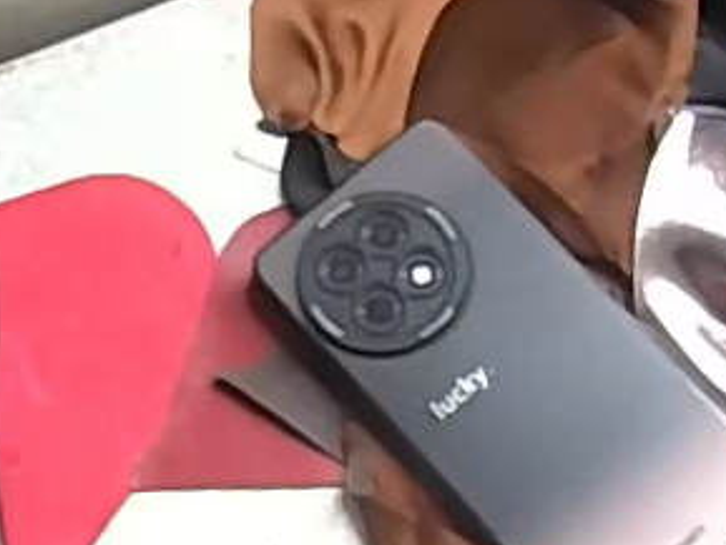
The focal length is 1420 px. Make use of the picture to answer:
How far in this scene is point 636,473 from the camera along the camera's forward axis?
1.367 feet

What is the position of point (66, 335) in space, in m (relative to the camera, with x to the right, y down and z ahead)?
(-0.094, 0.020, 0.455)

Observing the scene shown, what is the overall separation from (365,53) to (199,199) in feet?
0.240

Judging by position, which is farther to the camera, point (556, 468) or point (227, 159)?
point (227, 159)

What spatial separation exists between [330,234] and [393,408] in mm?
59

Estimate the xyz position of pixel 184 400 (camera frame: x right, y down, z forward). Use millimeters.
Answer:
(-56, 40, 449)

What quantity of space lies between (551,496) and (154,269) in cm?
14.8

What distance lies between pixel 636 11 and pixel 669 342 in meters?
0.109

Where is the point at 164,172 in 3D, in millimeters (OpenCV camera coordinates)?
(-66, -33, 479)

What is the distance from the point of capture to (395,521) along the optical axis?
42.7cm

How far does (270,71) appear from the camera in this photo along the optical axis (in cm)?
48.6

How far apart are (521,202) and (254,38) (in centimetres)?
11.4

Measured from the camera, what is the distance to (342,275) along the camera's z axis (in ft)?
1.435

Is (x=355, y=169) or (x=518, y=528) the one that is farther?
(x=355, y=169)

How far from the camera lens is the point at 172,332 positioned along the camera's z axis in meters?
0.456

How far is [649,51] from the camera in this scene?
0.457 m

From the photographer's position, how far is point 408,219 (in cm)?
44.1

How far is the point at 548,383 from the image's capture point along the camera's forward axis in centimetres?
42.6

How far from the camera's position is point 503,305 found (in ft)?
1.420

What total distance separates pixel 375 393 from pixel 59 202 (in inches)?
5.06

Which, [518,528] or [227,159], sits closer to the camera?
[518,528]
